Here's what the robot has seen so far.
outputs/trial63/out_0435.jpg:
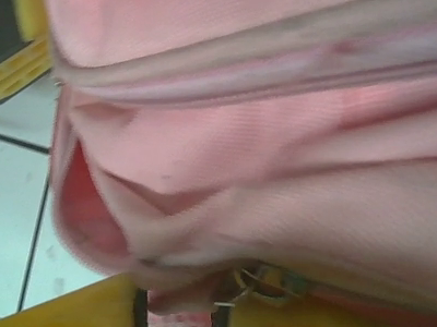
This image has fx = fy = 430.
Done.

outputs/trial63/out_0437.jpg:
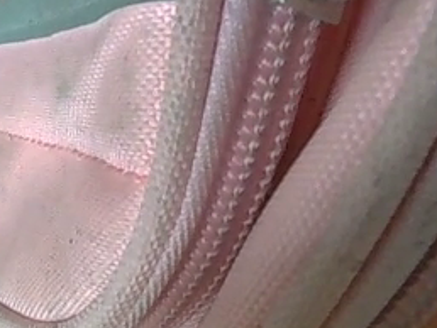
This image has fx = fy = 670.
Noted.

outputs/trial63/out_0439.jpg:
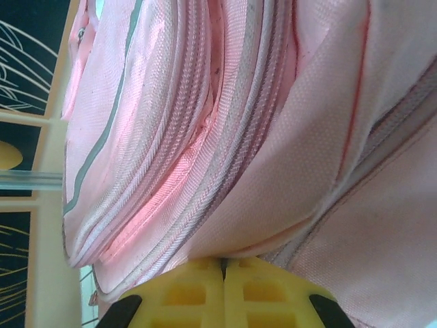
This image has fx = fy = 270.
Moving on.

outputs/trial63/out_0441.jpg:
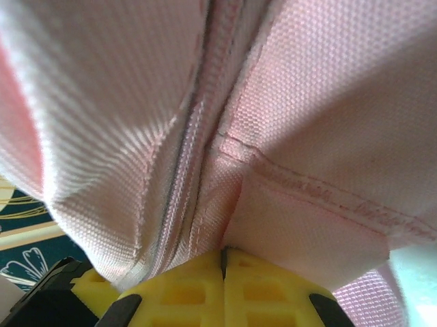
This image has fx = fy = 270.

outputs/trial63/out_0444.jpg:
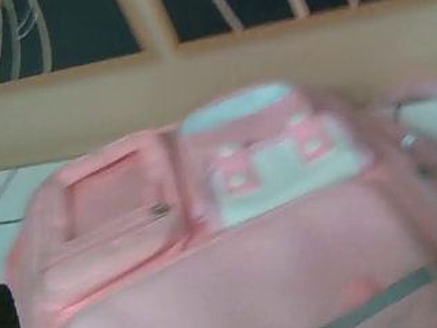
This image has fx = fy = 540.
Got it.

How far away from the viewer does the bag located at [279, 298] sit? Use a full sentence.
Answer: The distance between the lens and the bag located at [279, 298] is 30.6 cm.
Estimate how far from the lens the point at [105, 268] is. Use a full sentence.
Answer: The camera sees the point at [105, 268] at a depth of 36.8 cm.
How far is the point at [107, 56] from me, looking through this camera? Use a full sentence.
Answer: From the look of it, the point at [107, 56] is 62.9 cm from the camera.
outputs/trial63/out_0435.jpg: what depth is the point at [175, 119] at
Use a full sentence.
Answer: Relative to the camera, the point at [175, 119] sits at a depth of 8.6 cm.
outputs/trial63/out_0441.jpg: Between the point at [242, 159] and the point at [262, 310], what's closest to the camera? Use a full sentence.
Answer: In the depth comparison of the point at [242, 159] and the point at [262, 310], the closer one is the point at [262, 310].
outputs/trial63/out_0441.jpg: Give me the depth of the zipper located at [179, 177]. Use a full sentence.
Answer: From the look of it, the zipper located at [179, 177] is 8.0 cm from the camera.
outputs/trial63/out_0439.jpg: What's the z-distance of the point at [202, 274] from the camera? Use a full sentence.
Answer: Measured from the camera, the point at [202, 274] is 7.3 cm away.
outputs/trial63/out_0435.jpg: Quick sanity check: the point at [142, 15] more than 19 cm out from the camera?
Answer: No
